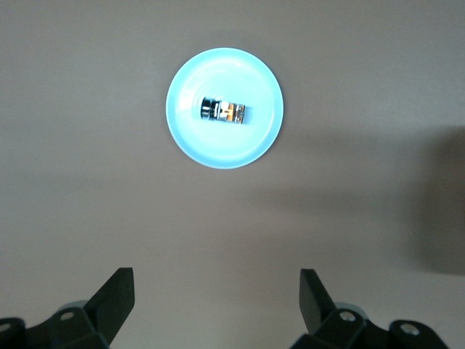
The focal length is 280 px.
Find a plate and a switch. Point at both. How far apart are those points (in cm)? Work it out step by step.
Plate: pixel (191, 142), depth ~ 46.8 cm
Switch: pixel (224, 111), depth ~ 42.7 cm
Offset across the image ~ 6.9 cm
Depth offset = 46.8 - 42.7 = 4.1 cm
Straight-line distance = sqrt(offset across the image**2 + depth offset**2) = sqrt(6.9**2 + 4.1**2) = 8.0 cm
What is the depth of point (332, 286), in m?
0.51
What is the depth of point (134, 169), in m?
0.49
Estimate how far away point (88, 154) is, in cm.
49.1
